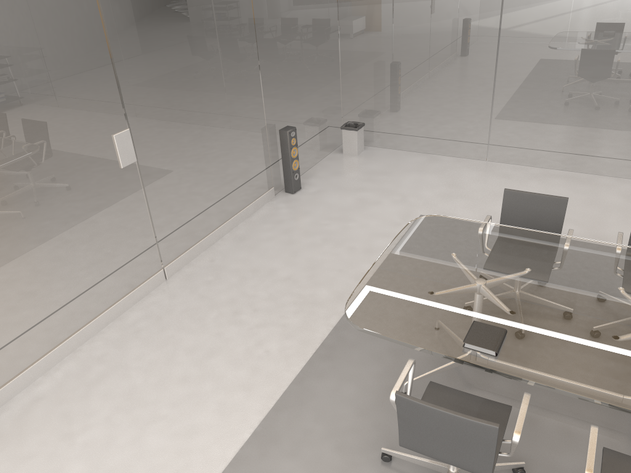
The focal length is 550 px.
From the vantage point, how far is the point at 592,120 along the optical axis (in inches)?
221

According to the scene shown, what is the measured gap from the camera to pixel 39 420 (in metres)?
3.32

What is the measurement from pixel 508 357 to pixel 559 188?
3636mm

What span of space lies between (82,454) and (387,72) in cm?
507

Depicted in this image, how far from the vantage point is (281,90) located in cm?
562

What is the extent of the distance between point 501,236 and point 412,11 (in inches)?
138

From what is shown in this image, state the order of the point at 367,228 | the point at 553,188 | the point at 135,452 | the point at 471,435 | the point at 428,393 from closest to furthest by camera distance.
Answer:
the point at 471,435, the point at 428,393, the point at 135,452, the point at 367,228, the point at 553,188

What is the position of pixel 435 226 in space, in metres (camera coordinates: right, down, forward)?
(0.80, -0.07, 3.62)

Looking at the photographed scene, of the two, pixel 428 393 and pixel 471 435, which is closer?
pixel 471 435

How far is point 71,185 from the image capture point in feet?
11.8

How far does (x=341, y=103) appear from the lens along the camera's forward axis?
687 cm

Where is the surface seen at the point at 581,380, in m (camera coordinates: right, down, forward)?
(1.15, 0.62, 2.37)

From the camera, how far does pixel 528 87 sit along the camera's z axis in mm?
5750

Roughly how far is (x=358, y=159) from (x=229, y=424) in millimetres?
4109

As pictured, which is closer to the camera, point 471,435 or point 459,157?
point 471,435

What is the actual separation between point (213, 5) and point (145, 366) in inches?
114

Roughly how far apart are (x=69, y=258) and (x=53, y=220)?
0.99ft

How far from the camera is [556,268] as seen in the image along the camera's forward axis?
3.11 m

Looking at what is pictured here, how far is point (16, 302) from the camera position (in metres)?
3.41

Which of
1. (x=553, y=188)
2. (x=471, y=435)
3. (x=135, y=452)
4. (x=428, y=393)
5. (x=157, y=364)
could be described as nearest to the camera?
(x=471, y=435)

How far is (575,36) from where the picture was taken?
5325mm

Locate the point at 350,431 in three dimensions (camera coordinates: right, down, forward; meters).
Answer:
(0.20, 1.11, 3.10)

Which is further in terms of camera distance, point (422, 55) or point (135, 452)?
point (422, 55)
